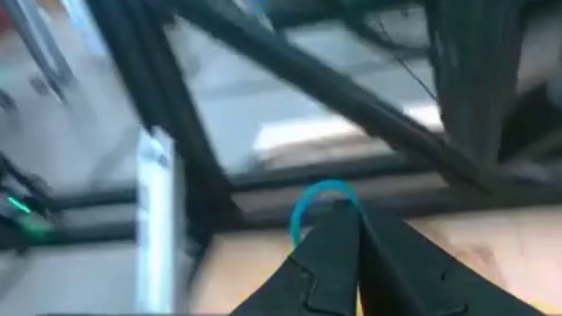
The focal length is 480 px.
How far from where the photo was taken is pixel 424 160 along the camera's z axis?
1.115 ft

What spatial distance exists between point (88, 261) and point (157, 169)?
0.146 m

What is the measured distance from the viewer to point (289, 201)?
41.0 centimetres

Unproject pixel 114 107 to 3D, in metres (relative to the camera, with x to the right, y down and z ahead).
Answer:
(-1.089, -0.335, 3.238)

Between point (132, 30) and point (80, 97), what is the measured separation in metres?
3.586

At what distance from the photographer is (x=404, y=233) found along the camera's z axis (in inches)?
3.39

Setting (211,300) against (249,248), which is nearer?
(211,300)

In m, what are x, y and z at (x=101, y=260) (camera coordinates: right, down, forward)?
(-0.160, 0.091, 0.446)

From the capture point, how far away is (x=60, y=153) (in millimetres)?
2835

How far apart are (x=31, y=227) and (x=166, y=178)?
0.687 feet

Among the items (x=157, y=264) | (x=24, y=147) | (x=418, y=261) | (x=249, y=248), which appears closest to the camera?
(x=418, y=261)

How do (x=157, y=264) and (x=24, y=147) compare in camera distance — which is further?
(x=24, y=147)

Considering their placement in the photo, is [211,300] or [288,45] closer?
[288,45]

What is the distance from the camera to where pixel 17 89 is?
3.965 m

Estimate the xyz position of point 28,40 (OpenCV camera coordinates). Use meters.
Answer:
(-1.873, -0.876, 3.657)

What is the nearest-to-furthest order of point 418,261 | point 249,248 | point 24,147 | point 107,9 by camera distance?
point 418,261 → point 107,9 → point 249,248 → point 24,147

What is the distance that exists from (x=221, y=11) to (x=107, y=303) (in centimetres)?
24.4

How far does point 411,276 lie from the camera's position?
2.75 inches

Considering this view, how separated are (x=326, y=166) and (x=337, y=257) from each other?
35.0 centimetres

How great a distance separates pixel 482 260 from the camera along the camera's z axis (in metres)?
0.315

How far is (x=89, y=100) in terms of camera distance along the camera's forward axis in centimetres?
349.3

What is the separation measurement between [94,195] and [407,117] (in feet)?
1.099

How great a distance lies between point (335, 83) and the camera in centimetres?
32.4
